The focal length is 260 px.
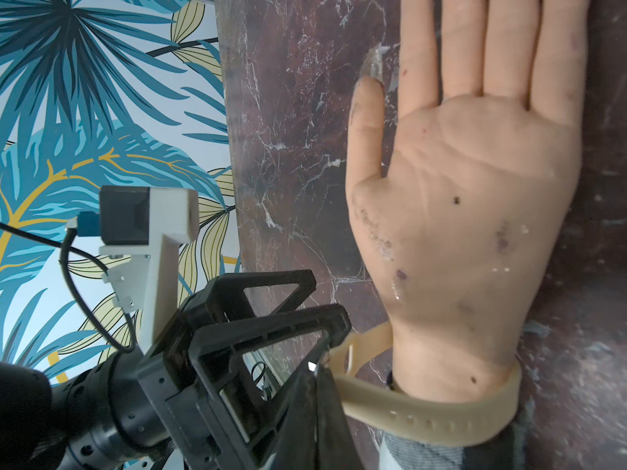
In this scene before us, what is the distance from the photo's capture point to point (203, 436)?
5.08 inches

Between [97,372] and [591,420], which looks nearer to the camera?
[591,420]

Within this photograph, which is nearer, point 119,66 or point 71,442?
point 71,442

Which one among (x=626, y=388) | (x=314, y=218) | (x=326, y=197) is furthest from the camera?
(x=314, y=218)

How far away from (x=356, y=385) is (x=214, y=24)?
76.8cm

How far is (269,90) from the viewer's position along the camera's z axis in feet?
1.120

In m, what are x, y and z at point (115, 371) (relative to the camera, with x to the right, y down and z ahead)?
(-0.114, 0.073, 0.153)

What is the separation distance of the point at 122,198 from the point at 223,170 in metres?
0.531

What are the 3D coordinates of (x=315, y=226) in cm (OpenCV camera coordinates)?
(0.2, -0.9, 27.8)

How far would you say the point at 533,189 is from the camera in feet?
0.285

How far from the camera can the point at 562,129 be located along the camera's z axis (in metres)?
0.085

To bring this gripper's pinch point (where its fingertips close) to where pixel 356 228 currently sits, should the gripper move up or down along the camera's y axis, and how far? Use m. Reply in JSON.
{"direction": "up", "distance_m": 0.052}

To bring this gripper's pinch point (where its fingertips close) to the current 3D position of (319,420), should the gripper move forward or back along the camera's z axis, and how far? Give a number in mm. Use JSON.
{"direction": "back", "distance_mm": 24}

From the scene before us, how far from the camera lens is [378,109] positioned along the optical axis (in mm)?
128

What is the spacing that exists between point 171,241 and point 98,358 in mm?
594

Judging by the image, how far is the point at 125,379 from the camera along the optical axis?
0.148 meters

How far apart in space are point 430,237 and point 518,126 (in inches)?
1.77

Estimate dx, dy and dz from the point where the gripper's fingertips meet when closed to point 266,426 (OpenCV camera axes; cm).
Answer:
(-2.3, 3.7, 3.3)

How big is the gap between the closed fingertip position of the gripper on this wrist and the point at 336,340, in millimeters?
53

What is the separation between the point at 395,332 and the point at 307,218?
7.46 inches

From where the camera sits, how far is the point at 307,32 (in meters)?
0.244

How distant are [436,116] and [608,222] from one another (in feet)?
0.225

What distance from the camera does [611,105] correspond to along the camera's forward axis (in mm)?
87

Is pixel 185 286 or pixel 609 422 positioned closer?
pixel 609 422

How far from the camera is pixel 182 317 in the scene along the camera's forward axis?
0.556ft

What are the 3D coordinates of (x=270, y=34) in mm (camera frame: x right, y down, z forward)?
(-52, -227, 317)

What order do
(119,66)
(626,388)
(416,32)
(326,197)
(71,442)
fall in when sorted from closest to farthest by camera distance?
(626,388), (416,32), (71,442), (326,197), (119,66)
